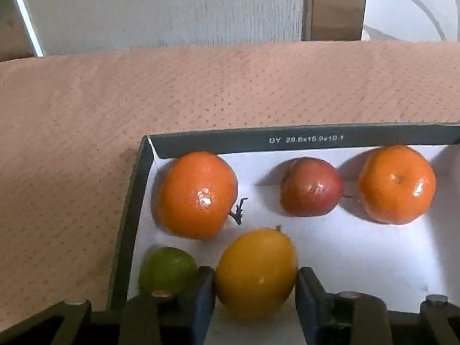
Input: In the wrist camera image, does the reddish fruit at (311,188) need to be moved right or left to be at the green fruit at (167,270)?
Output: left
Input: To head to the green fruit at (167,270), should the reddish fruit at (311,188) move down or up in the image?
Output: down
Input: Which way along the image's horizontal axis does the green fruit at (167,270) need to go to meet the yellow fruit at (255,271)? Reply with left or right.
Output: right
